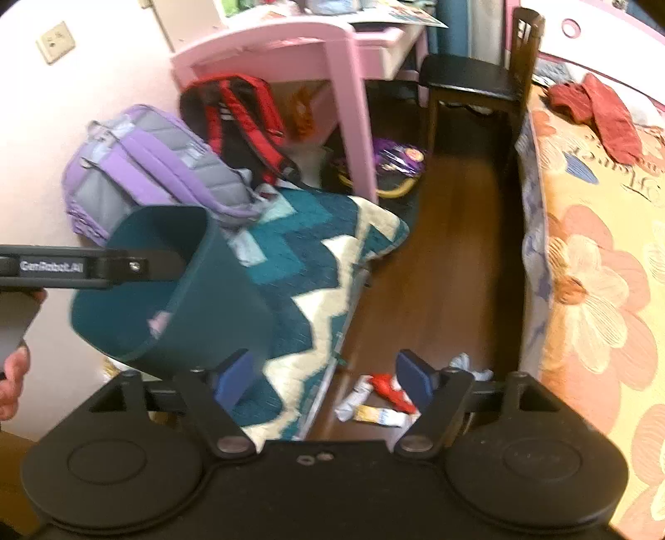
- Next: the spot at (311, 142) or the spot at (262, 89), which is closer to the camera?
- The spot at (262, 89)
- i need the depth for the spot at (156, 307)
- ~50.8 centimetres
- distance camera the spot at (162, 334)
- ~28.0 centimetres
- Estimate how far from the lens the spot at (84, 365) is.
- ~59.3 centimetres
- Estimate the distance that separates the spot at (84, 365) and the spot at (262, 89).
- ~80.6 centimetres
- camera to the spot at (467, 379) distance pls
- ~8.6 centimetres
